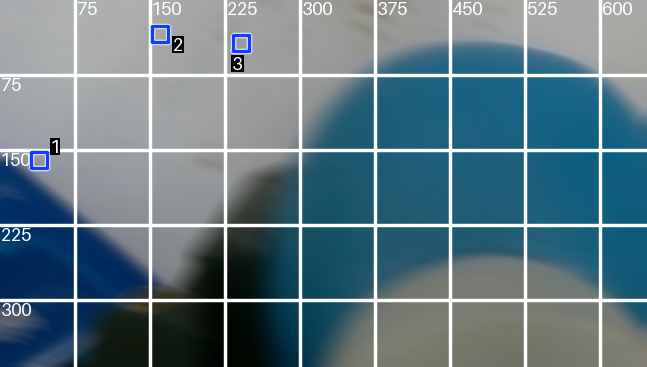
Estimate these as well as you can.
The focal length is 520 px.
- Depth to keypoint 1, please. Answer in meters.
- Estimated at 0.351 m.
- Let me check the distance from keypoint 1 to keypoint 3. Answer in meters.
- About 0.151 m.
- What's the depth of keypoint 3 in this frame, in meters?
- Roughly 0.314 m from the viewpoint.
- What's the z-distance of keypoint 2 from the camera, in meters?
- I'd say 0.321 m.
